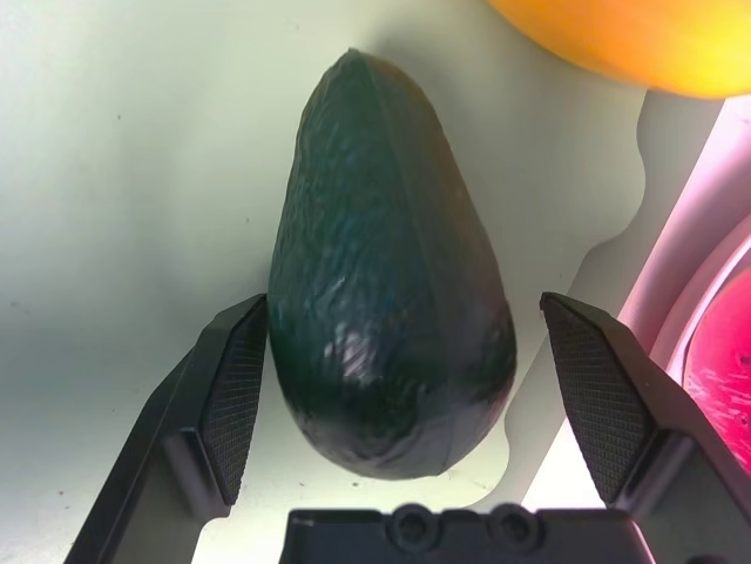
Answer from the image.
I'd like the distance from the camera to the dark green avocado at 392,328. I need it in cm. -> 8.7 cm
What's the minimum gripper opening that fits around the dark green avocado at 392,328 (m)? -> 0.050 m
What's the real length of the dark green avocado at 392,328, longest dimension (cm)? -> 9.1 cm
